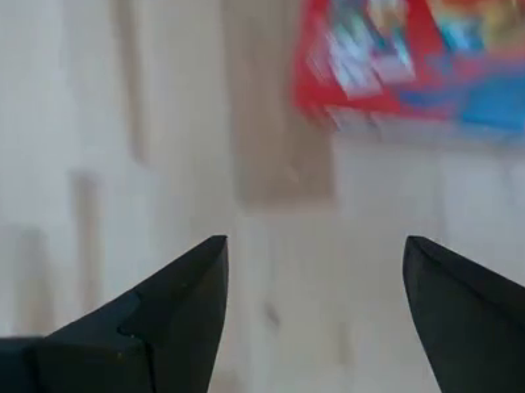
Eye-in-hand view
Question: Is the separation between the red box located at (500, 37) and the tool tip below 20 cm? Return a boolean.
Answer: True

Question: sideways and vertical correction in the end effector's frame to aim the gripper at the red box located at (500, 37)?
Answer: Right by 6.0 cm; up by 5.2 cm

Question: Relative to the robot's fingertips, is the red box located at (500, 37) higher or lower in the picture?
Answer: Higher

